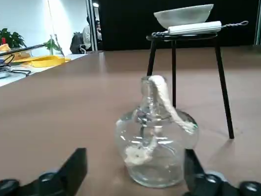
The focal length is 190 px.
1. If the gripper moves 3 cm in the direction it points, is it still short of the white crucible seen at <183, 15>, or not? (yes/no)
Yes
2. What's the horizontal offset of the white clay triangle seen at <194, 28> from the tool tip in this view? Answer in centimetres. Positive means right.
5.7
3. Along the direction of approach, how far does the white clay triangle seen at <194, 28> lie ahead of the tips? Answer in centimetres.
5.2
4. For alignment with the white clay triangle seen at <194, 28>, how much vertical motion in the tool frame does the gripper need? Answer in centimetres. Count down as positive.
-10.8
